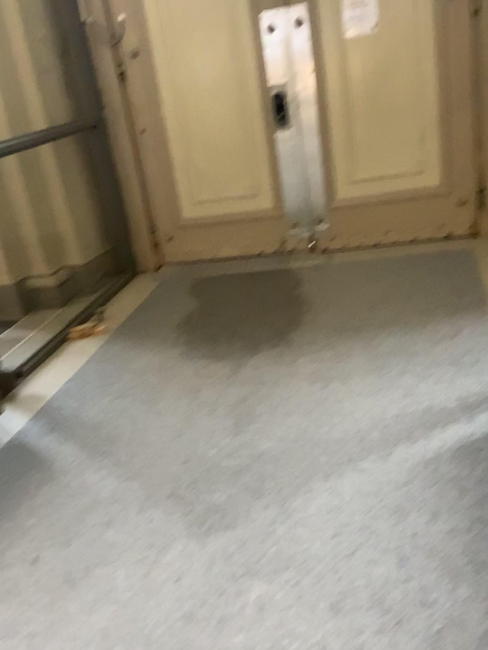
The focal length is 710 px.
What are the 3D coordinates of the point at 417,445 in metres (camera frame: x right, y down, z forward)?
(0.63, 0.44, 2.58)

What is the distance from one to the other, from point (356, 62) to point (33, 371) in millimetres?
2840

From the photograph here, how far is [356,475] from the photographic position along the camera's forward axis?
2463 mm

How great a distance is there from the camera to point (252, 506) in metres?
2.38

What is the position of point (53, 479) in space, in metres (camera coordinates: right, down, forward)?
(-0.74, 0.60, 2.74)

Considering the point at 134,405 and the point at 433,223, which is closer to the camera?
the point at 134,405

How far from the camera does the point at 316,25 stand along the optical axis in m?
4.74

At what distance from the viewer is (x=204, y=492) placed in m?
2.49

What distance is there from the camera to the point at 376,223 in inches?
198

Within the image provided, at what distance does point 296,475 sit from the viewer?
8.26 ft

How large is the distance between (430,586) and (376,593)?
5.7 inches

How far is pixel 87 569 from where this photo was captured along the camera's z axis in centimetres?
216

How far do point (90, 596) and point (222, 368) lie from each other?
161 cm

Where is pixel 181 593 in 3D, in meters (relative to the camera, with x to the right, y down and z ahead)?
(-0.18, 0.77, 2.01)

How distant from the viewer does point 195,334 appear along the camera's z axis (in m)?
4.00

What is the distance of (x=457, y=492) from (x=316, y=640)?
0.76 m

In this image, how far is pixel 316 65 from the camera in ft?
15.9

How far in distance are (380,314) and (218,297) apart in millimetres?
1154

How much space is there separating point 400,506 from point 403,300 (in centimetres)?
193
